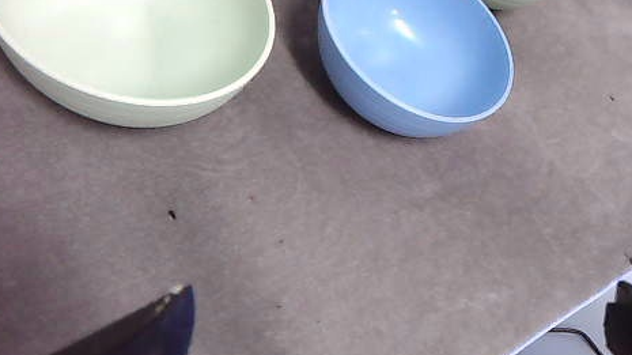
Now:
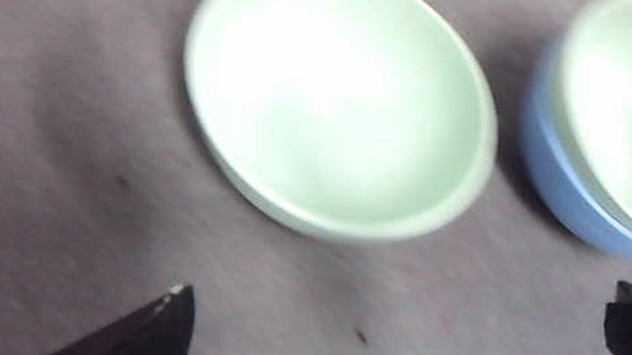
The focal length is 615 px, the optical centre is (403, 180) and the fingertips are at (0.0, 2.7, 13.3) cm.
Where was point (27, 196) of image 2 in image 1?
out of view
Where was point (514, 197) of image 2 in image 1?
[319, 102]
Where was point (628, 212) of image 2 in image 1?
[407, 100]
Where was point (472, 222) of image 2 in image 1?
[280, 123]
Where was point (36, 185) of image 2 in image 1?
out of view
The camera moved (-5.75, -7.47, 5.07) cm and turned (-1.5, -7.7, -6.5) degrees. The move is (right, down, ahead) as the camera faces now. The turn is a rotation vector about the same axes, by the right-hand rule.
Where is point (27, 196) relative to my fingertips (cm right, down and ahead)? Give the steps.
Same point in image 1: out of view, so can't triangulate
Estimated depth ≈ 25.7 cm
Right of the camera = (x − centre x) × depth / focal length = (27 − 403) × 25.7 / 615 = -15.7 cm
Down from the camera = (y − centre y) × depth / focal length = (196 − 180) × 25.7 / 615 = 0.7 cm
From the fingertips = (right, down, depth) − fingertips = (-15.7, 0.7, 25.7) − (0.0, 2.7, 13.3) = (-15.7, -2.0, 12.4) cm
Would the fingertips close on that exact spot? no
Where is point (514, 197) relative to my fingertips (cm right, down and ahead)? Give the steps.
Same point in image 1: (319, 102)
Lens distortion: small
Without the rotation = (319, 102) rotated by (1.5, 7.7, 6.5) degrees = (412, 82)
Parallax in y = 82 − 197 = -115 px
Pixels from centre = 82 − 180 = -98 px
Depth = (focal length × move down − pixels from centre × move ahead) / parallax = (615 × (-7.47) − (-98) × 5.07) / (-115) = (-4594.05 − (-496.86)) / (-115) = -4097.19 / (-115) = 35.6 cm
Right of the camera = (x − centre x) × depth / focal length = (514 − 403) × 35.6 / 615 = 6.4 cm
Down from the camera = (y − centre y) × depth / focal length = (197 − 180) × 35.6 / 615 = 1.0 cm
From the fingertips = (right, down, depth) − fingertips = (6.4, 1.0, 35.6) − (0.0, 2.7, 13.3) = (6.4, -1.7, 22.3) cm
Would the fingertips close on that exact spot? no
